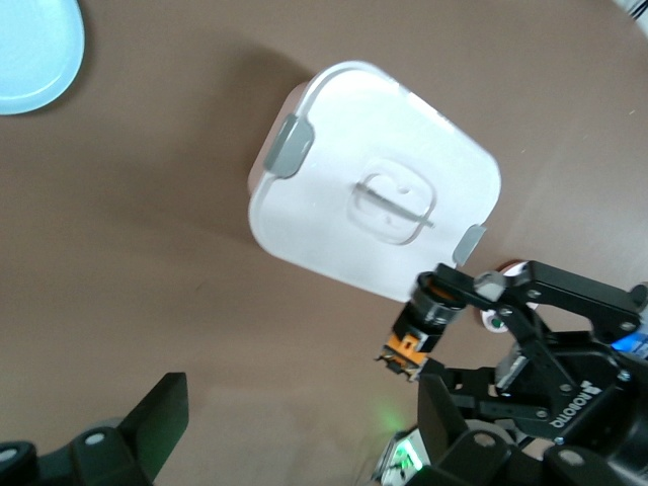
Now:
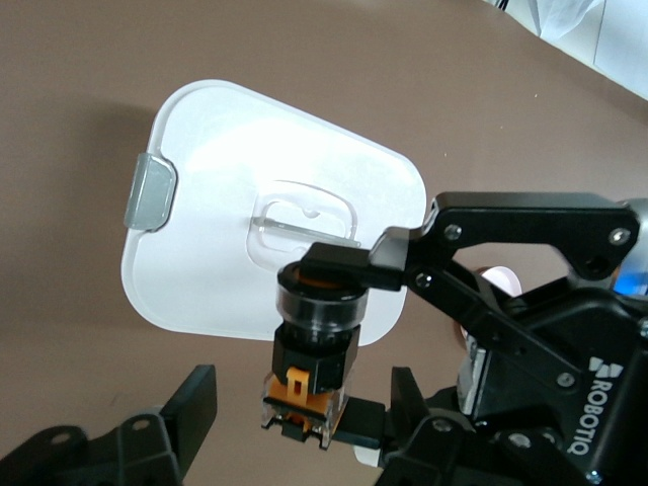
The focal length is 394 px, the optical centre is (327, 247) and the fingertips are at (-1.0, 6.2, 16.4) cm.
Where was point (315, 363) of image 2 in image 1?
[423, 336]
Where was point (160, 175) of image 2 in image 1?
[301, 136]
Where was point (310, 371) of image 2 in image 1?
[419, 339]
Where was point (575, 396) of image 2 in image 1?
[567, 397]
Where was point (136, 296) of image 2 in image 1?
[258, 225]
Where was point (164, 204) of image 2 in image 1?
[298, 159]
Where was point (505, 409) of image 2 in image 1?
[523, 392]
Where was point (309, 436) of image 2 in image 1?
[402, 372]
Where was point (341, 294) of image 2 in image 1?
[451, 304]
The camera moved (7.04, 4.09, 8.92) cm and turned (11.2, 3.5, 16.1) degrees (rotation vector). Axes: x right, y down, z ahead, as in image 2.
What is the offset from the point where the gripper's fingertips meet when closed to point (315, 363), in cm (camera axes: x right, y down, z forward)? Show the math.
In image 1: (423, 336)
Lens distortion: small
With the camera's turn undone = (423, 336) rotated by (-11.2, -3.5, -16.1) degrees = (436, 390)
Disparity in x = 436 - 315 = 121 px
Pixels from centre = 436 - 327 = 109 px
Depth = (focal length · move right - pixels from centre · move ahead) / disparity = (394 · 7.04 - 109 · 8.92) / 121 = (2773.76 - 972.28) / 121 = 1801.48 / 121 = 14.9 cm
Right of the camera = (x - centre x) · depth / focal length = (315 - 327) · 14.9 / 394 = -0.5 cm
Down from the camera = (y - centre y) · depth / focal length = (363 - 247) · 14.9 / 394 = 4.4 cm
From the fingertips = (right, down, depth) - fingertips = (-0.5, 4.4, 14.9) - (-1.0, 6.2, 16.4) = (0.5, -1.8, -1.5) cm
Would closing now pinch that exact spot? no
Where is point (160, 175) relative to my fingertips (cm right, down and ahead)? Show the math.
In image 1: (301, 136)
Lens distortion: small
With the camera's turn undone = (301, 136) rotated by (-11.2, -3.5, -16.1) degrees = (260, 229)
Disparity in x = 260 - 160 = 100 px
Pixels from centre = 260 - 327 = -67 px
Depth = (focal length · move right - pixels from centre · move ahead) / disparity = (394 · 7.04 - (-67) · 8.92) / 100 = (2773.76 - (-597.64)) / 100 = 3371.4 / 100 = 33.7 cm
Right of the camera = (x - centre x) · depth / focal length = (160 - 327) · 33.7 / 394 = -14.3 cm
Down from the camera = (y - centre y) · depth / focal length = (175 - 247) · 33.7 / 394 = -6.2 cm
From the fingertips = (right, down, depth) - fingertips = (-14.3, -6.2, 33.7) - (-1.0, 6.2, 16.4) = (-13.3, -12.4, 17.3) cm
Would closing now pinch that exact spot? no
